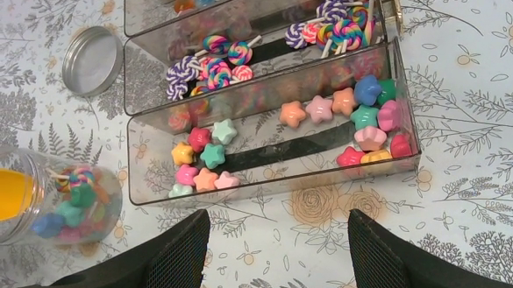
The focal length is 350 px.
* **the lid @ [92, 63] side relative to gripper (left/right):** Left
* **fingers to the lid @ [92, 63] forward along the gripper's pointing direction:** 286 millimeters
